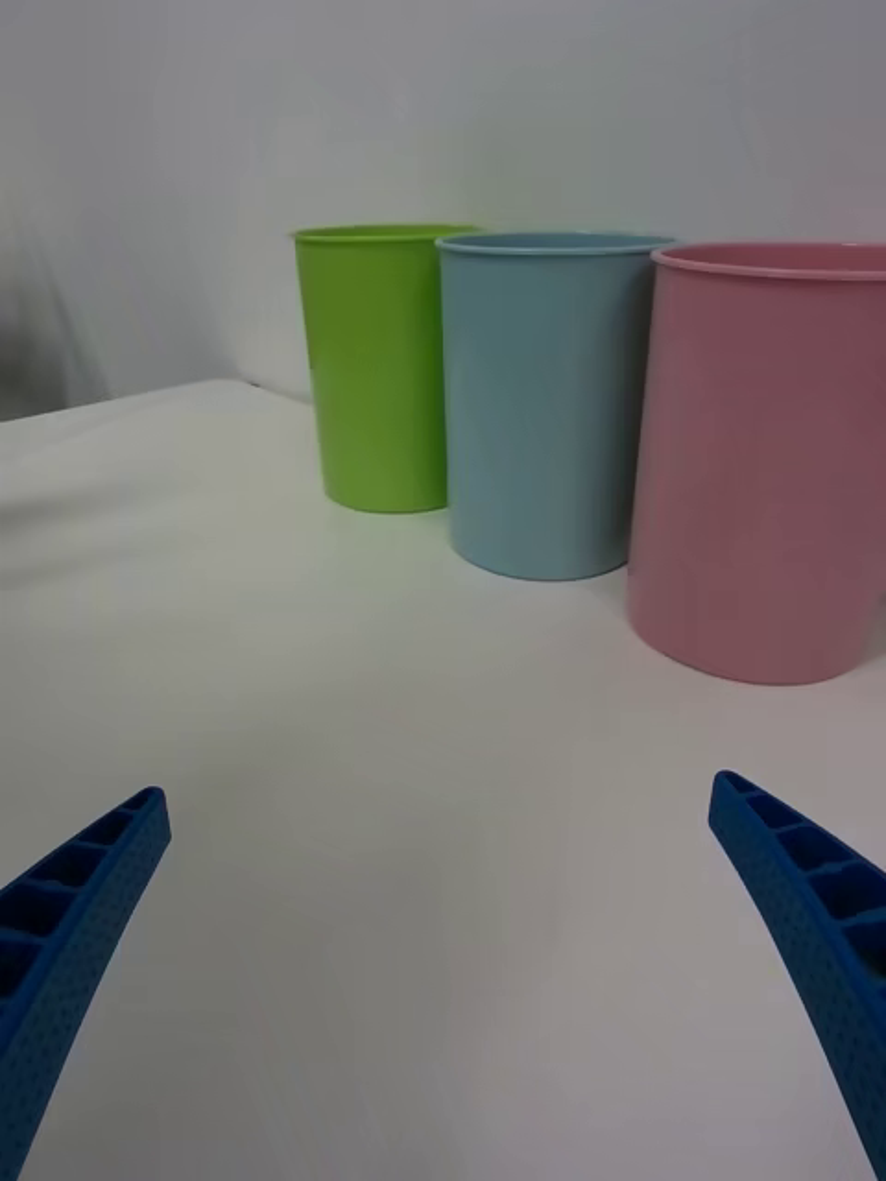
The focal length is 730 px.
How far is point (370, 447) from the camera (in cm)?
61.1
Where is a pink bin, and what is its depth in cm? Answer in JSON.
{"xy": [761, 480], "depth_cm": 36.4}
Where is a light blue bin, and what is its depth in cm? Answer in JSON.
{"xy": [549, 416], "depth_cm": 46.8}
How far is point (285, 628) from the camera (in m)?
0.483
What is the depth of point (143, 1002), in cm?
26.3
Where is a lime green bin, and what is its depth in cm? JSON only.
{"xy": [381, 371], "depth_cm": 57.4}
